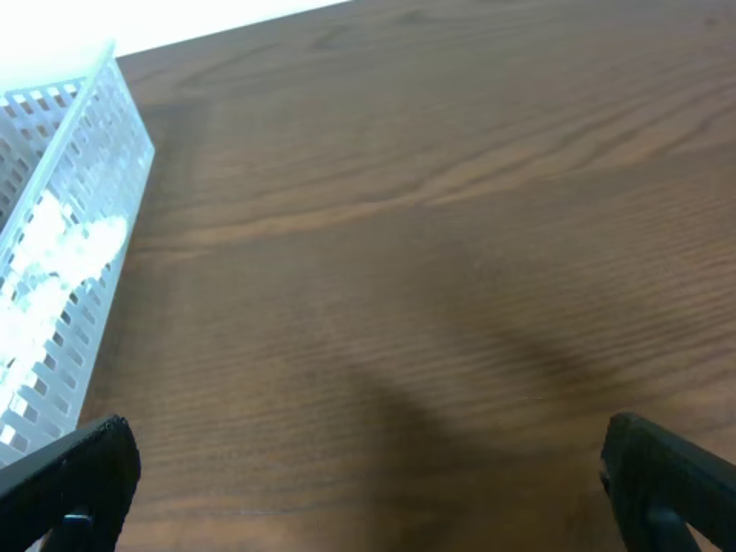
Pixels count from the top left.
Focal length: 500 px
which is deeper point (195, 201) or point (407, 512) -> Point (195, 201).
Depth-wise, how much farther is point (687, 141) than point (552, 310)? -> Around 0.060 m.
What is the depth value of point (207, 374)? -> Around 0.263 m.
